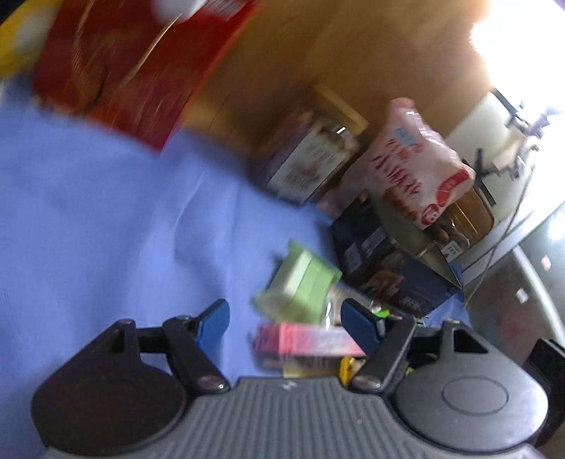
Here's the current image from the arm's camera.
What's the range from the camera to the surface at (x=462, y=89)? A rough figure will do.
33 centimetres

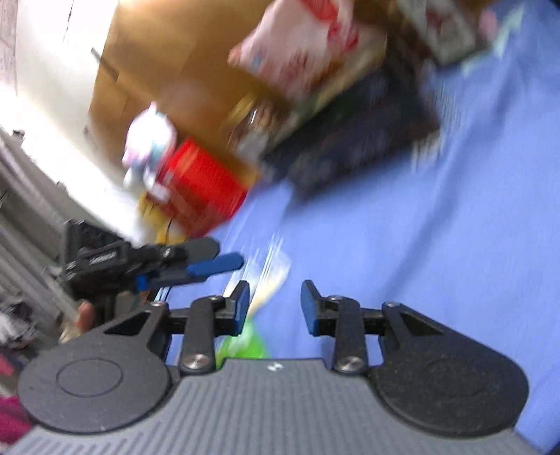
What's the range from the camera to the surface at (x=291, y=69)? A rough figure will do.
33 centimetres

